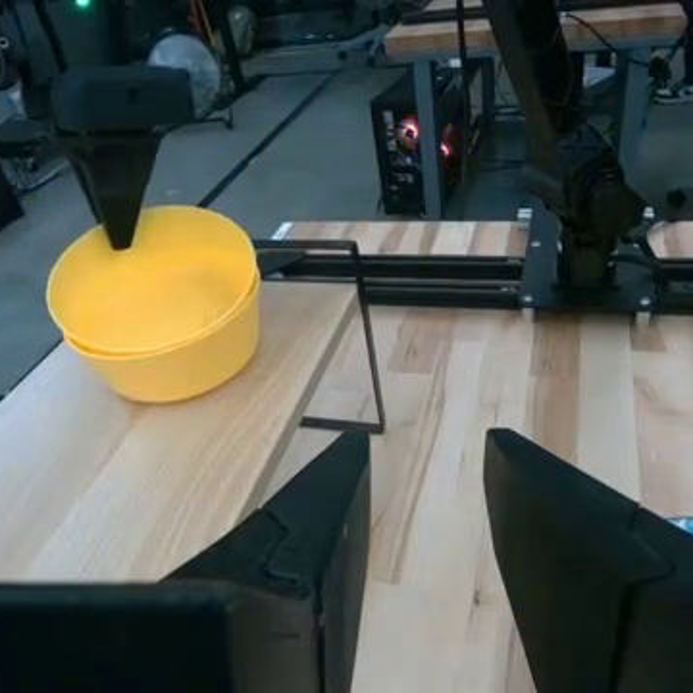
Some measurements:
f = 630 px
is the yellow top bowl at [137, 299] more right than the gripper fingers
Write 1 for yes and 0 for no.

0

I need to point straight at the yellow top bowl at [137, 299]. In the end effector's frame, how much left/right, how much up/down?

Left: 0.158 m / down: 0.045 m.

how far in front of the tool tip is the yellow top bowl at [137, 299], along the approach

0.274 m.

